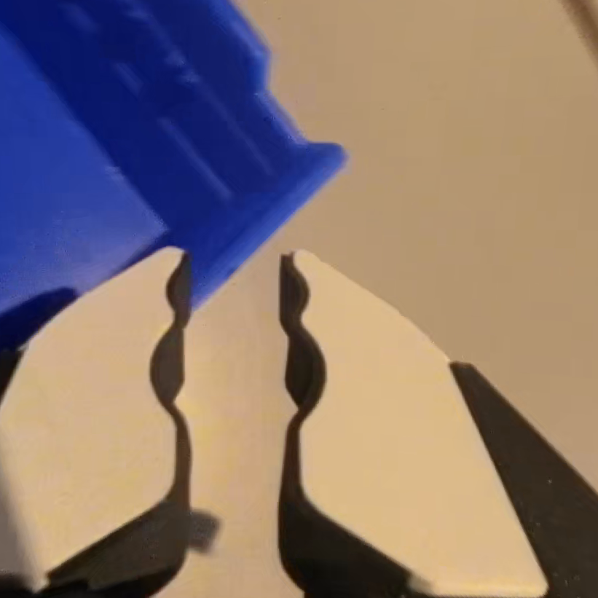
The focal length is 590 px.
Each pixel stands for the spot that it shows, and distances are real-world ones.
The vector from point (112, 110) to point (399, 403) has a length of 17 centimetres.
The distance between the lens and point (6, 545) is 6 centimetres.
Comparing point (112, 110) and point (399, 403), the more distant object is point (112, 110).
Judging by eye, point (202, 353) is 24 centimetres from the camera.
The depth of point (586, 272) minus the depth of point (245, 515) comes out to 12 centimetres.
